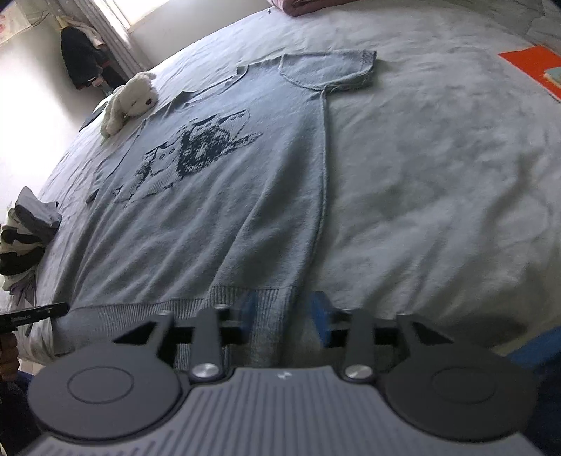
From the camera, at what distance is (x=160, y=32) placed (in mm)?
1676

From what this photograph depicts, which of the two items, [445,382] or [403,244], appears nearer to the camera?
[445,382]

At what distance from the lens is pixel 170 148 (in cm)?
37.4

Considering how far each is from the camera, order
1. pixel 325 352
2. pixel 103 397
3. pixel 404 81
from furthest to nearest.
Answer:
pixel 404 81 → pixel 325 352 → pixel 103 397

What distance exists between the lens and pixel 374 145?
0.220 m

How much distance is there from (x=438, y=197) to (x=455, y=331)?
0.098m

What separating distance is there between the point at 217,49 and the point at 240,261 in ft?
3.024

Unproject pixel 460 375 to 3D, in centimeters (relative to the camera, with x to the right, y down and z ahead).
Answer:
(4.5, 3.6, 4.8)

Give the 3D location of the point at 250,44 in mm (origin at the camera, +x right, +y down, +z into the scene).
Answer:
(-99, -562, 617)

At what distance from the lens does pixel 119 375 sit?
0.048 m

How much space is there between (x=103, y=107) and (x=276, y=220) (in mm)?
1757

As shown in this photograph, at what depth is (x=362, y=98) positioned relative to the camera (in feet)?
0.872

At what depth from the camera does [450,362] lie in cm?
5.3

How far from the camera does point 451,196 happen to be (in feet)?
0.538

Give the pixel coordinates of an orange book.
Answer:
[533,68]

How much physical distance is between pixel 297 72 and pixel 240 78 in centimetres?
13.6

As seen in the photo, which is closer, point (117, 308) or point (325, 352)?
point (325, 352)

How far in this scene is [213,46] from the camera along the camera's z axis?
0.828 metres
